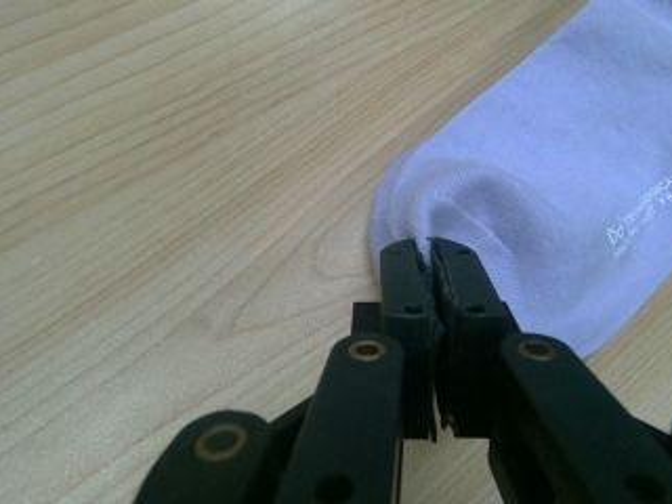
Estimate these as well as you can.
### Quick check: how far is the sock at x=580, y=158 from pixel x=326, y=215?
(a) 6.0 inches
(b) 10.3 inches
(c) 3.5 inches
(c) 3.5 inches

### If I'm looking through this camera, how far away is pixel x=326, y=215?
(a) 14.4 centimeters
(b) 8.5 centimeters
(a) 14.4 centimeters

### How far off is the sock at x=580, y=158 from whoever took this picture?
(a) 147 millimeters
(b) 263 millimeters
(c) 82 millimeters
(a) 147 millimeters

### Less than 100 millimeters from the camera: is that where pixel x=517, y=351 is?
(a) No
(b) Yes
(b) Yes

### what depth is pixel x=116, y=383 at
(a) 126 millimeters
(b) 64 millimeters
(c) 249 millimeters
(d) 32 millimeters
(a) 126 millimeters

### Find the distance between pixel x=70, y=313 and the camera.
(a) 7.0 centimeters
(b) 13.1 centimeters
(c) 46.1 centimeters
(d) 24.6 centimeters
(b) 13.1 centimeters

